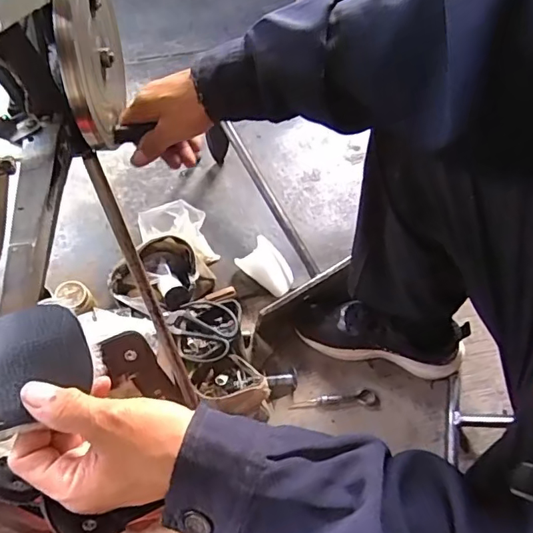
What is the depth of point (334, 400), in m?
0.77
